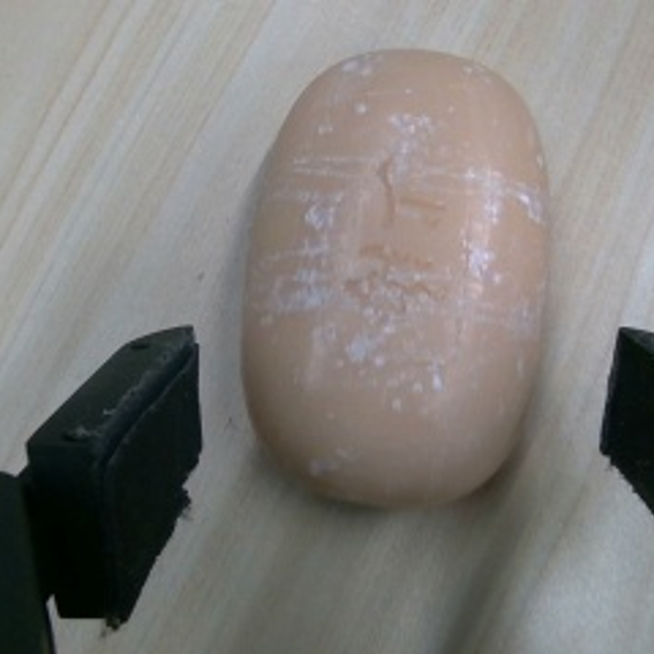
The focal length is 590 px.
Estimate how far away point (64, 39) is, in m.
0.147
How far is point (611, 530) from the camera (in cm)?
12.2
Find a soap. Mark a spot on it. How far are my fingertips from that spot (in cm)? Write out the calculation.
Where the fingertips would meet: pixel (402, 366), depth ~ 11.4 cm
Soap: pixel (393, 284), depth ~ 10.4 cm
Ahead = object depth - fingertip depth = 10.4 - 11.4 = -1.0 cm
Right of the fingertips ~ -0.2 cm
Down from the fingertips ~ -1.5 cm
Distance = sqrt(ahead**2 + right**2 + down**2) = sqrt((-1.0)**2 + (-0.2)**2 + (-1.5)**2) = 1.8 cm
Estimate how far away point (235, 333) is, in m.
0.132
